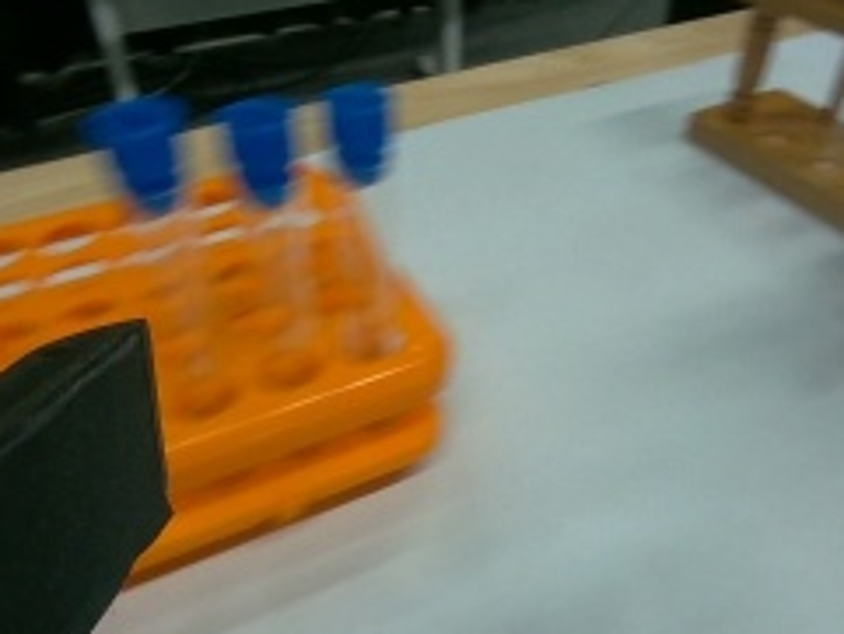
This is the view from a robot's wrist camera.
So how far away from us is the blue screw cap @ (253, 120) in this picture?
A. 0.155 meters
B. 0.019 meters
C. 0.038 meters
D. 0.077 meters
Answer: A
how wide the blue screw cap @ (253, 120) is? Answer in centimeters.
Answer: 1.1 centimeters
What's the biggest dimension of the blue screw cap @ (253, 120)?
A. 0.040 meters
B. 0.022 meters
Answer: B
